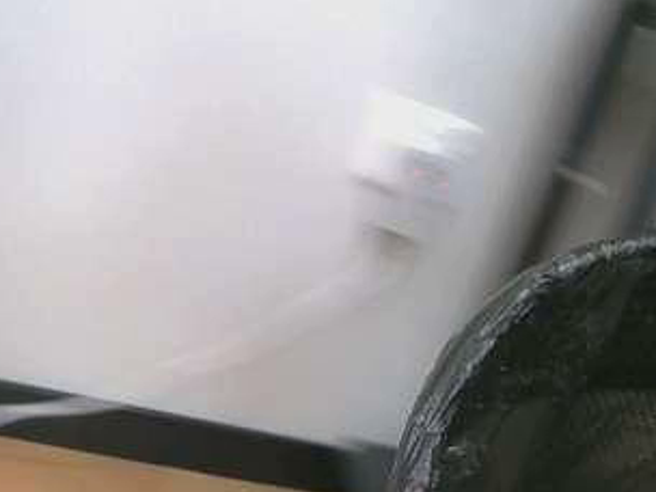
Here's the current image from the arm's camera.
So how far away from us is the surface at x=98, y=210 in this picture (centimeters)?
82.1 centimeters
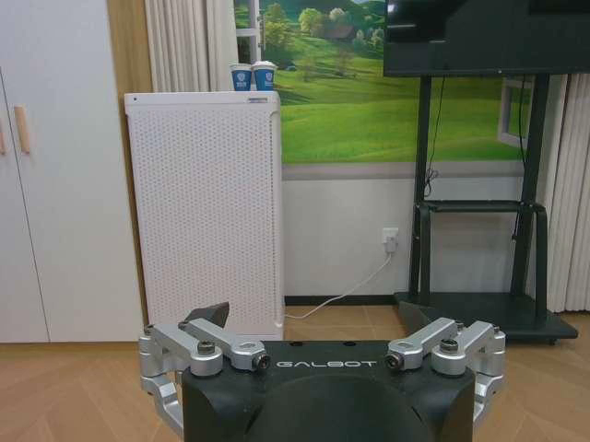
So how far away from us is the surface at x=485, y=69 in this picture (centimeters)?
150.5 centimeters
